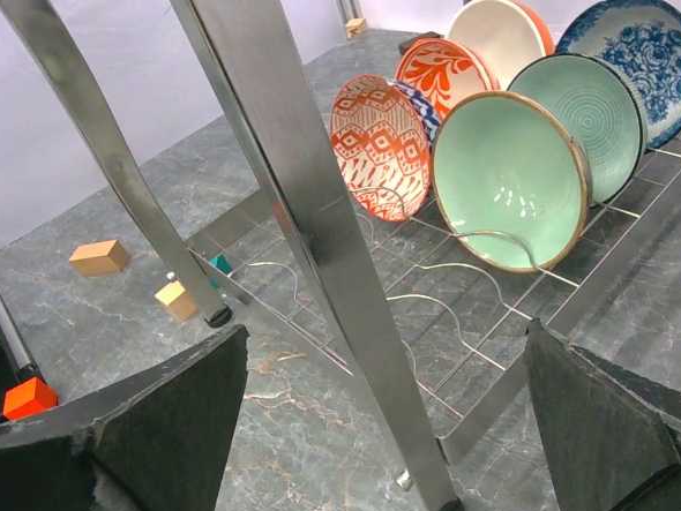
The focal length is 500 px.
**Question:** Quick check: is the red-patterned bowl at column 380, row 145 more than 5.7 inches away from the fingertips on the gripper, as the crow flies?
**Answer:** yes

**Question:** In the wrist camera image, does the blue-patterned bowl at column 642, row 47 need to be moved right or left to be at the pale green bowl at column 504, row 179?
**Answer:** left

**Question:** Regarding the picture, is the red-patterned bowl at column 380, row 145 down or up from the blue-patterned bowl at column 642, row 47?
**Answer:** down

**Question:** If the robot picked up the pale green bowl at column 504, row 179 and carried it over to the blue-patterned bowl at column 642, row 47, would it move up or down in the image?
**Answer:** up

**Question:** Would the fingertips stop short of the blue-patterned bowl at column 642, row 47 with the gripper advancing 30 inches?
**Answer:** no

